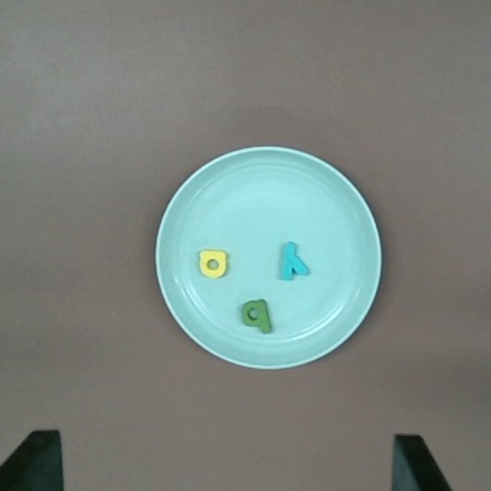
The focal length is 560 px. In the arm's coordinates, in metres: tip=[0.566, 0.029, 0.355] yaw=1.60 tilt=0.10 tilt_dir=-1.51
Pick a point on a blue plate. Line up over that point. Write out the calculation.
Blue plate: at (297, 233)
Going straight down, the gripper lands at: (293, 262)
Gap right in the image: about 0.003 m
Gap up in the image: about 0.026 m
Image right, in the arm's axes = (cos(yaw), sin(yaw)) = (cos(1.60), sin(1.60)) = (-0.029, 1.000)
Image up, in the arm's axes = (-sin(yaw), cos(yaw)) = (-1.000, -0.029)
Move = gap right * image right + gap up * image up = 0.003 * (-0.029, 1.000) + 0.026 * (-1.000, -0.029) = (-0.026, 0.002) m
Goal = tip + move = (0.566, 0.029) + (-0.026, 0.002) = (0.540, 0.031) m
Length of the move = sqrt((-0.026)^2 + 0.002^2) = 0.026 m
Lined up before moving (within 0.02 m)? 0.026 >= 0.02, so no
